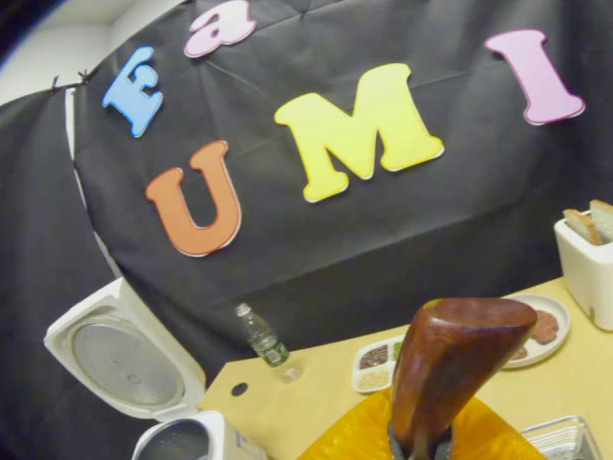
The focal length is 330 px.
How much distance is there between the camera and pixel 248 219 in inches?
33.37

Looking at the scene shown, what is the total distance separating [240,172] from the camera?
0.835m

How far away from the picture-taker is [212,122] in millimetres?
836

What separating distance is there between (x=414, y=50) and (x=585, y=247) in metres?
0.655

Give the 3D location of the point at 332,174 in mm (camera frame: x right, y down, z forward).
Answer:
(58, -151, 766)

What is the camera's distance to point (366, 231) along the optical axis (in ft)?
2.468

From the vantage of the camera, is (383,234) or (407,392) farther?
(383,234)

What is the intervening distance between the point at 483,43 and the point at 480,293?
0.739m

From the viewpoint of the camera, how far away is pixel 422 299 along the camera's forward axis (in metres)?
0.728

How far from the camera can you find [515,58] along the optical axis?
0.562m

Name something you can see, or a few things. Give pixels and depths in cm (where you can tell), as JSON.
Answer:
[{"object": "white toaster", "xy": [611, 279], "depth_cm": 28.9}, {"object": "small bottle", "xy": [263, 339], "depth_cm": 63.9}, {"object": "dark wooden spoon", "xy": [458, 355], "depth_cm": 6.4}, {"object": "clear container", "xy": [562, 439]}]

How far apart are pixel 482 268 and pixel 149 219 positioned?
0.950m

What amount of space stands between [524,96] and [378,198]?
0.463 metres

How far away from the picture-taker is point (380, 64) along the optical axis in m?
0.695

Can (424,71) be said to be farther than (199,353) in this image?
No

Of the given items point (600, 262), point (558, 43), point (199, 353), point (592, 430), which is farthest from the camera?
point (199, 353)

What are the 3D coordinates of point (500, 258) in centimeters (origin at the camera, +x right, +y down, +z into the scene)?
(45.3, 7.2, 65.2)

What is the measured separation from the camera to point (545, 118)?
56.2 centimetres
